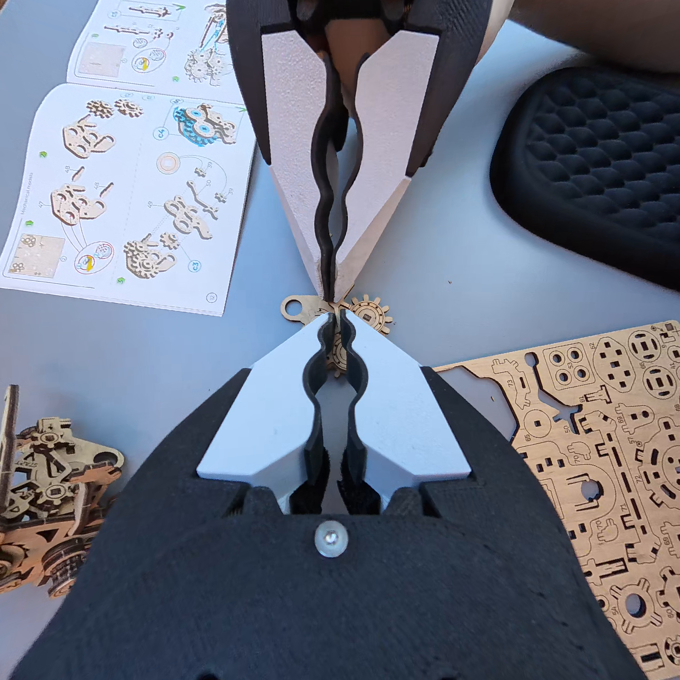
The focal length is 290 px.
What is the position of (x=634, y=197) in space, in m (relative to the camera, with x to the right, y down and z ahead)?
(0.176, -0.085, 0.171)

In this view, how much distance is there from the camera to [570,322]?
0.572 ft

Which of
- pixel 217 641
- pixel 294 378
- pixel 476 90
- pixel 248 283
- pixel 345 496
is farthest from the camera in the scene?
pixel 476 90

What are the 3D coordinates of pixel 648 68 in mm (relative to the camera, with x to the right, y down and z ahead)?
(212, -186, 196)

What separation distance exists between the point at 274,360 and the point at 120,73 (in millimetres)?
256

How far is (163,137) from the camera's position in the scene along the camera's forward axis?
0.612 feet

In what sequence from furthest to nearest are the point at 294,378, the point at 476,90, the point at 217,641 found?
the point at 476,90, the point at 294,378, the point at 217,641

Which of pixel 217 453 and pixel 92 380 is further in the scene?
pixel 92 380

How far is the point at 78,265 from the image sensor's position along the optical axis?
174 millimetres

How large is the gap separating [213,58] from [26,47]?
0.446 feet

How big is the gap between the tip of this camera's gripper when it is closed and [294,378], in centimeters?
6.8

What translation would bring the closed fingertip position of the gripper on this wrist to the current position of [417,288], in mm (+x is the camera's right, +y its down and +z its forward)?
(48, -18, 24)

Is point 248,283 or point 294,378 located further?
point 248,283

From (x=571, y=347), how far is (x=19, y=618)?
1.054 feet

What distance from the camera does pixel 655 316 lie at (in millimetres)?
176

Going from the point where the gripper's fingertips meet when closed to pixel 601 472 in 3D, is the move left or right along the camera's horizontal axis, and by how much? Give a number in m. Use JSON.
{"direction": "right", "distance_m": 0.143}

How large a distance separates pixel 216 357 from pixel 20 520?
0.096 m

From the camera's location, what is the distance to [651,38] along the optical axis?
17.7 cm

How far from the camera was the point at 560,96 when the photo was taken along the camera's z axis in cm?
18.5

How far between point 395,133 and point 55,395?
217 mm

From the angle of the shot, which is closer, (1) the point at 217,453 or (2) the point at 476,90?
(1) the point at 217,453

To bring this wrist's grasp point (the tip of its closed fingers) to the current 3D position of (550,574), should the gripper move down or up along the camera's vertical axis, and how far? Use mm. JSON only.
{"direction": "down", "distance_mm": 55}

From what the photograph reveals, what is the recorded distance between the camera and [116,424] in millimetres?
157

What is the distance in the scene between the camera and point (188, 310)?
6.72 inches

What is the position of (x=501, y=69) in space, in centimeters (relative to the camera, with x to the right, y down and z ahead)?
(12.0, -20.0, 21.1)

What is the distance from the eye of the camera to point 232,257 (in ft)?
0.582

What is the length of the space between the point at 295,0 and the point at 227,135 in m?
0.105
